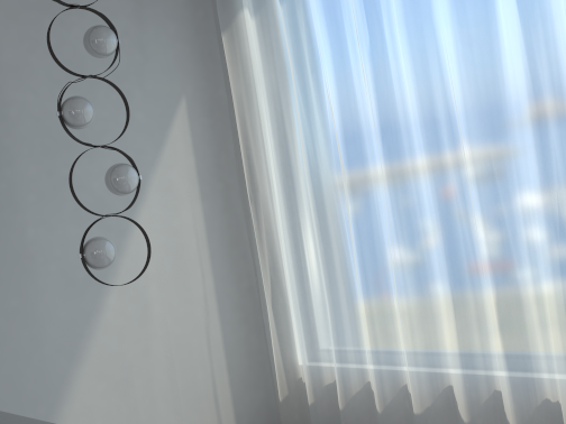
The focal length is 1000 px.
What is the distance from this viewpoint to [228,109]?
19.6 feet

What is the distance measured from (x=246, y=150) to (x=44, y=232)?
1184 mm

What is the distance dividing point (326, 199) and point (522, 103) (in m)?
1.52

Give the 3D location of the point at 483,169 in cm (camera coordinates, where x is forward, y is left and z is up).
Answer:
(405, -83, 17)

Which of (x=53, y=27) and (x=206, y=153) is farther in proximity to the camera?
(x=206, y=153)

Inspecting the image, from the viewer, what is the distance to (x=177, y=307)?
577cm

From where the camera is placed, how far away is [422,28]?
4340 millimetres

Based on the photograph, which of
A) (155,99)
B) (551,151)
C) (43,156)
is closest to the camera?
(551,151)

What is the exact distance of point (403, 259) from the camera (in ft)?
15.1

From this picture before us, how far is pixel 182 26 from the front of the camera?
595 centimetres

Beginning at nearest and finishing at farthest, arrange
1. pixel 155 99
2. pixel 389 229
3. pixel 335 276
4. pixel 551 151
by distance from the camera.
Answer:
pixel 551 151 < pixel 389 229 < pixel 335 276 < pixel 155 99

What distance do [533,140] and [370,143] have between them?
1155 mm

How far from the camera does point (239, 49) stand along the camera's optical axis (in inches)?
225

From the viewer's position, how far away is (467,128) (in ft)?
13.4

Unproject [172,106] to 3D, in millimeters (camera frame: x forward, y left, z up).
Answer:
(5872, 633, 614)

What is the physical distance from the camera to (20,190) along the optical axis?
539cm

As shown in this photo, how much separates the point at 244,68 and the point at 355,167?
117cm

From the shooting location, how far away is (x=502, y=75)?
157 inches

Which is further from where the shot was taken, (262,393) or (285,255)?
(262,393)

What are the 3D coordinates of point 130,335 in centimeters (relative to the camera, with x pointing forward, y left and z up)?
(561, 83, -69)

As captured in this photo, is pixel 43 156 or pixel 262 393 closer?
pixel 43 156

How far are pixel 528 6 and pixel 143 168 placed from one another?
8.83 feet

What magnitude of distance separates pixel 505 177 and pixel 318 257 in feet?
5.10
